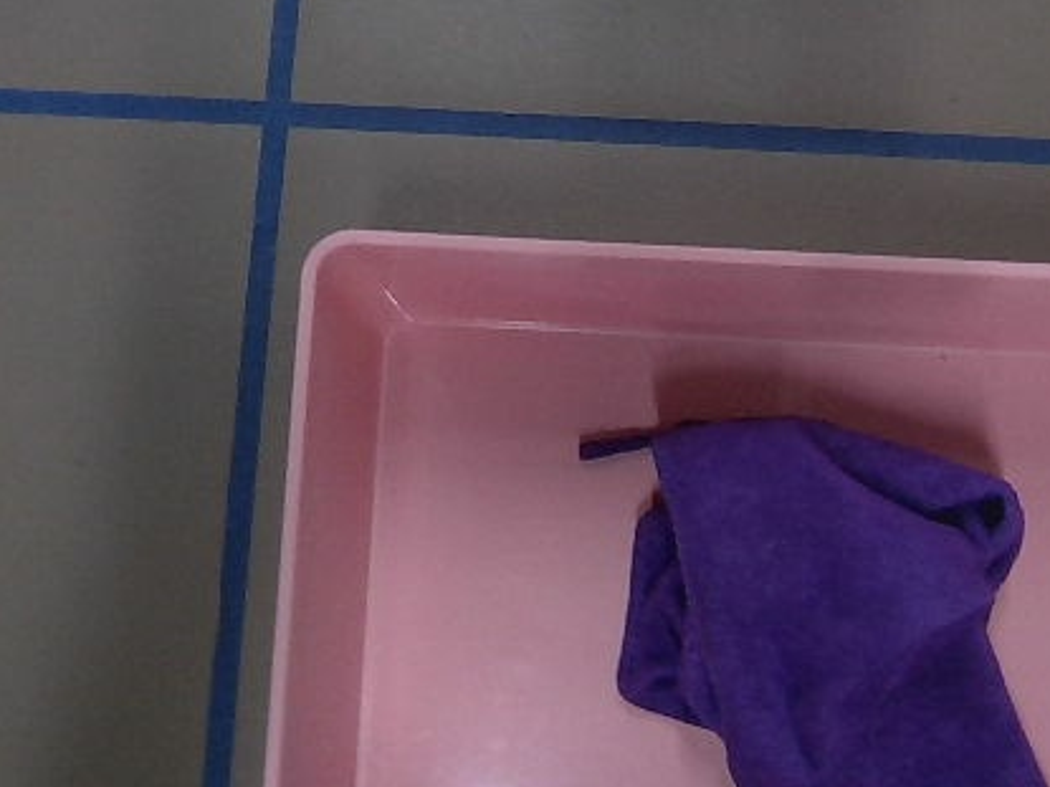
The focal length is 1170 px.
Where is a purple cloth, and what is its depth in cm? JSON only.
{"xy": [818, 568], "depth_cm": 37.5}
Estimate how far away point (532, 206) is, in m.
0.452
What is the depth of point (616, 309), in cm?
41.3
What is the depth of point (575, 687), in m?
0.422
